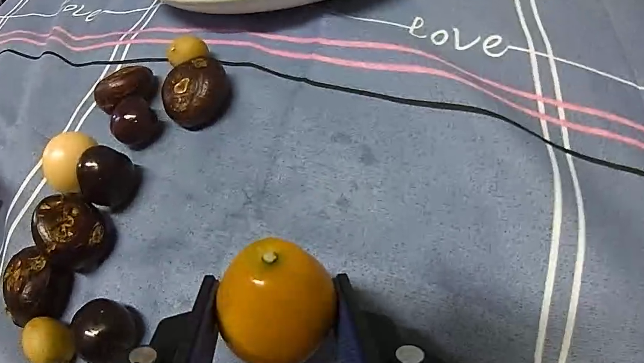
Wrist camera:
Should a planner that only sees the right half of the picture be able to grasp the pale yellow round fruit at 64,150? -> no
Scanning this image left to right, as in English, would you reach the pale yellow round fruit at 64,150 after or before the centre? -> before
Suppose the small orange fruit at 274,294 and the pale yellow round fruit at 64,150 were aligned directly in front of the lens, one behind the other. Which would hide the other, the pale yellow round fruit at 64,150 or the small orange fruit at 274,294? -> the small orange fruit
